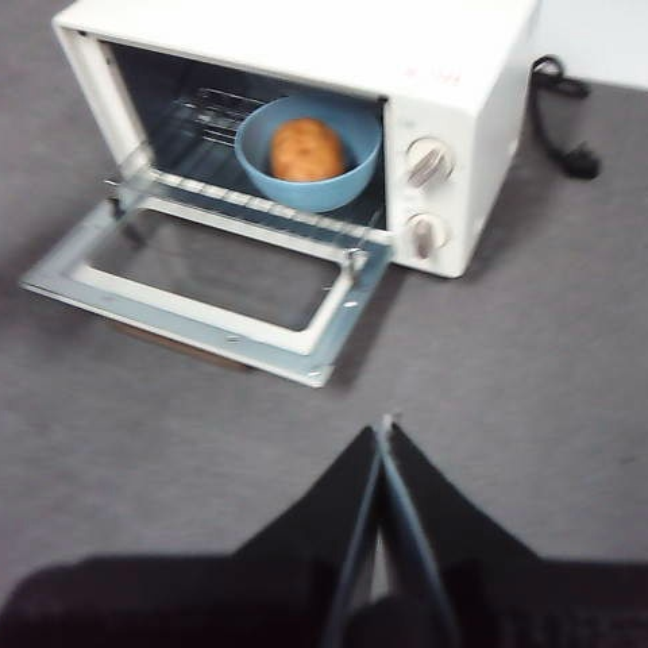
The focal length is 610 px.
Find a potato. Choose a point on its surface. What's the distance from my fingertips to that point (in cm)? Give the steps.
Where the fingertips would meet: pixel (385, 439), depth ≈ 13.4 cm
Potato: pixel (309, 150), depth ≈ 49.0 cm
Ahead = object depth - fingertip depth = 49.0 - 13.4 = 35.6 cm
Right of the fingertips ≈ -6.1 cm
Down from the fingertips ≈ -16.4 cm
Total distance = √(ahead² + right² + down²) = √(35.6² + (-6.1)² + (-16.4)²) = 39.7 cm
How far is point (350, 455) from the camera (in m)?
0.112
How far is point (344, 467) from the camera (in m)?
0.107
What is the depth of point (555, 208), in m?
0.645
